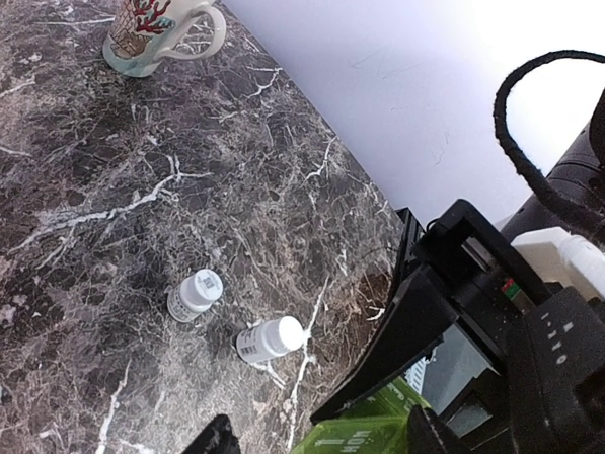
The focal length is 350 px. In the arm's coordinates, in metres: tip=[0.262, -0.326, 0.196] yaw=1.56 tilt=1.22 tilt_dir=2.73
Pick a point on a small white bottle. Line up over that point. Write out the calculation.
Small white bottle: pixel (199, 291)
Where the gripper would land: (132, 431)
Offset right in the image ≈ 0.016 m
Offset up in the image ≈ 0.105 m
Image right, in the arm's axes = (cos(yaw), sin(yaw)) = (cos(1.56), sin(1.56)) = (0.011, 1.000)
Image up, in the arm's axes = (-sin(yaw), cos(yaw)) = (-1.000, 0.011)
Move = offset right × image right + offset up × image up = 0.016 × (0.011, 1.000) + 0.105 × (-1.000, 0.011) = (-0.105, 0.017) m
Target = tip + move = (0.262, -0.326) + (-0.105, 0.017) = (0.157, -0.309) m
Length of the move = √((-0.105)² + 0.017²) = 0.106 m
Already lined up (within 0.02 m)? 0.106 ≥ 0.02, so no
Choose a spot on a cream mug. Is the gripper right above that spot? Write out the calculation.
Cream mug: pixel (147, 29)
Where the gripper would land: (132, 431)
Offset right in the image ≈ -0.127 m, after correcting for the viewing angle (in raw pixels, the point is right of the landing spot)
Offset up in the image ≈ 0.328 m
Image right, in the arm's axes = (cos(yaw), sin(yaw)) = (cos(1.56), sin(1.56)) = (0.011, 1.000)
Image up, in the arm's axes = (-sin(yaw), cos(yaw)) = (-1.000, 0.011)
Move = offset right × image right + offset up × image up = -0.127 × (0.011, 1.000) + 0.328 × (-1.000, 0.011) = (-0.329, -0.123) m
Target = tip + move = (0.262, -0.326) + (-0.329, -0.123) = (-0.067, -0.449) m
Length of the move = √((-0.329)² + (-0.123)²) = 0.351 m
Lined up (within 0.02 m)? 0.351 ≥ 0.02, so no
